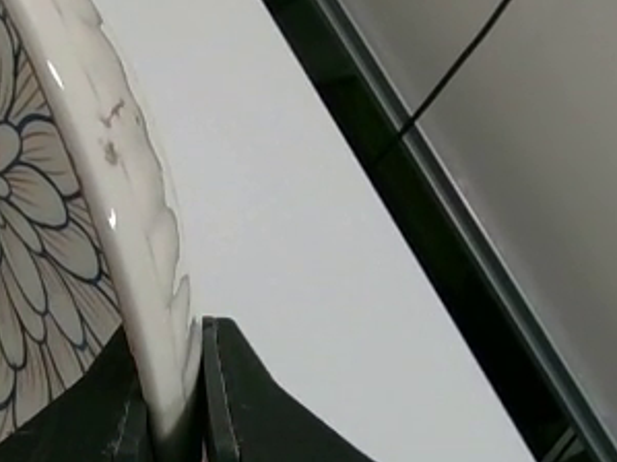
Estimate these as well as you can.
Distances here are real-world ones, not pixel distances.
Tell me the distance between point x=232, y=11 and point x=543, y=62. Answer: 0.293 metres
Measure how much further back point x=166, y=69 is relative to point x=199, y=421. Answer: 0.404 metres
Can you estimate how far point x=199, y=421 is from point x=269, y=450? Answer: 0.032 metres
